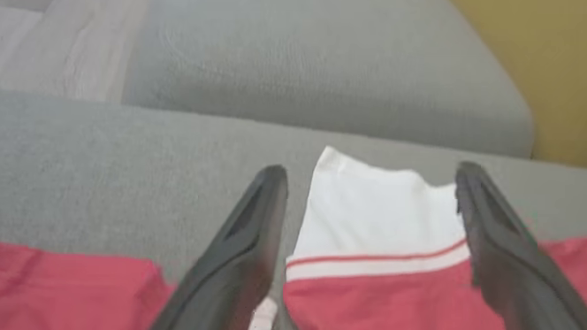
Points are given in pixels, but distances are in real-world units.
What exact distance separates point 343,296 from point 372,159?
0.521 feet

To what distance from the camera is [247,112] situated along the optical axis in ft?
1.613

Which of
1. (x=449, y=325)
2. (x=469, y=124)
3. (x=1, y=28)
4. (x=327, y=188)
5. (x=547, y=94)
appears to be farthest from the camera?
(x=1, y=28)

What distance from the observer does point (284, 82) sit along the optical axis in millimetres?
495

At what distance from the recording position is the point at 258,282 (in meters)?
0.084

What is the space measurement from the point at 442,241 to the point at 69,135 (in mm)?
269

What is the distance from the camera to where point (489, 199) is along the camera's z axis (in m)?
0.087

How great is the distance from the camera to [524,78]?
2.278ft

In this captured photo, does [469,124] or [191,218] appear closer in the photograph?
[191,218]

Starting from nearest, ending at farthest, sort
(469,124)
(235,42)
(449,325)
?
(449,325) → (235,42) → (469,124)

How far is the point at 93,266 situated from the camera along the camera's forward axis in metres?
0.228

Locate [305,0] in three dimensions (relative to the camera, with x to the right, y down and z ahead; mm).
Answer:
(16, -228, 594)

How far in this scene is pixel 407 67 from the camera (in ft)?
1.814

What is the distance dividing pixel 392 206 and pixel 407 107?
9.62 inches

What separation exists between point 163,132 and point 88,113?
0.186 ft

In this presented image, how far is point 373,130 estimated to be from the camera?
0.526 meters

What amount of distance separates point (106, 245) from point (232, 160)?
10.7cm

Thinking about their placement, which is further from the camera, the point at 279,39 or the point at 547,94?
the point at 547,94

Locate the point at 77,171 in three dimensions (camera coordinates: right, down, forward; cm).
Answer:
(-13.4, 0.3, 29.6)

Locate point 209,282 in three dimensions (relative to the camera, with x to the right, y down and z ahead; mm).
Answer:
(-14, 20, 77)

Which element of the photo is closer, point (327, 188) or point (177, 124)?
point (327, 188)

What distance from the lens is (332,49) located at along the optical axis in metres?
0.533

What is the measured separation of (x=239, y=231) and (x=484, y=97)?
1.866 ft
